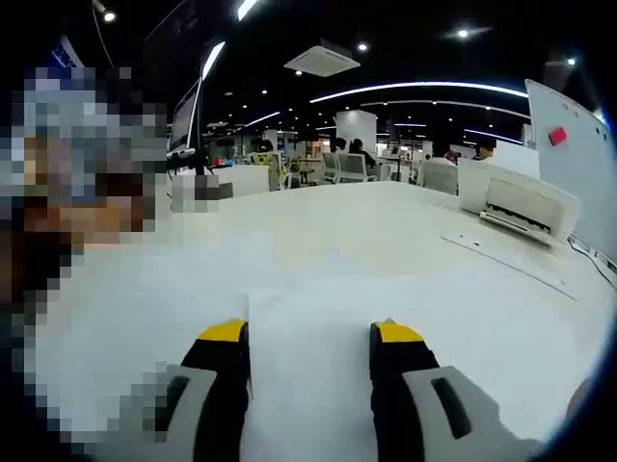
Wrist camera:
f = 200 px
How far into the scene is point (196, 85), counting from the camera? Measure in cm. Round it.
44 centimetres
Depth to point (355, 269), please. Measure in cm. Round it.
19 centimetres
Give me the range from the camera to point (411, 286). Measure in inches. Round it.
6 inches
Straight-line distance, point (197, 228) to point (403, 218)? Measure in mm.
363 millimetres
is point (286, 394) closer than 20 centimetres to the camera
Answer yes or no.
yes
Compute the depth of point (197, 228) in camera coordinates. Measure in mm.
290 millimetres
